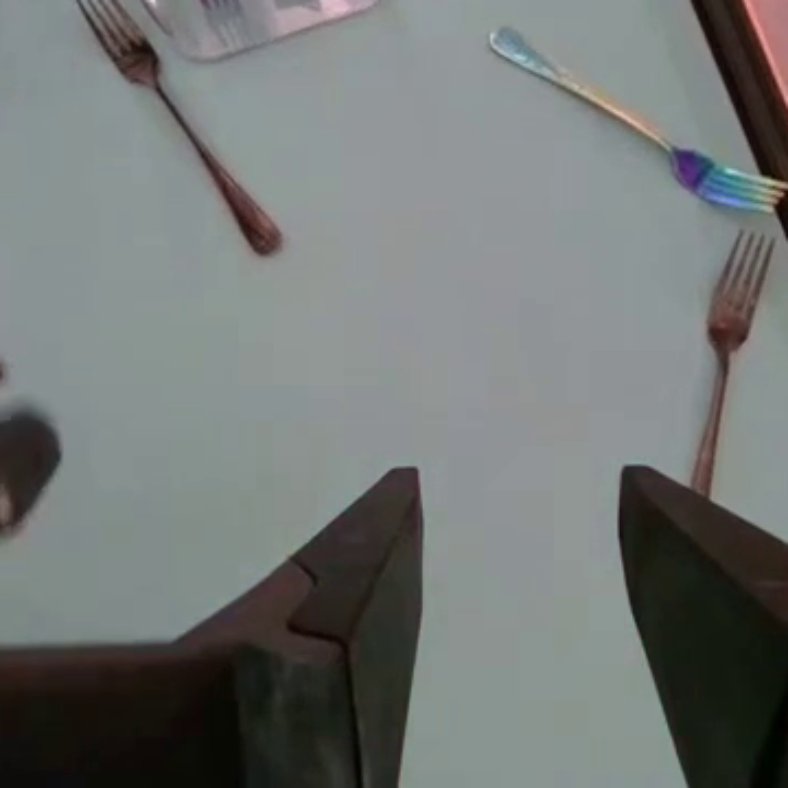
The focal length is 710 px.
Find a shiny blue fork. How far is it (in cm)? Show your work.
Position in the image: (723, 184)
Endpoints: (491, 47), (773, 207)
Size in pixels = √((773 − 491)² + (207 − 47)²) = 324 px
True size ≈ 20.0 cm
Depth = focal length × true size ÷ size in pixels = 710 × 20.0 ÷ 324 = 43.8 cm
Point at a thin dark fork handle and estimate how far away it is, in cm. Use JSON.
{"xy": [261, 230], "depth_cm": 42.1}
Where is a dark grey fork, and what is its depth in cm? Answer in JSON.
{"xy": [747, 263], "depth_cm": 42.0}
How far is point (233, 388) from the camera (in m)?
0.402
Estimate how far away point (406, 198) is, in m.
0.428
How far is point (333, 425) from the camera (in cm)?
39.8
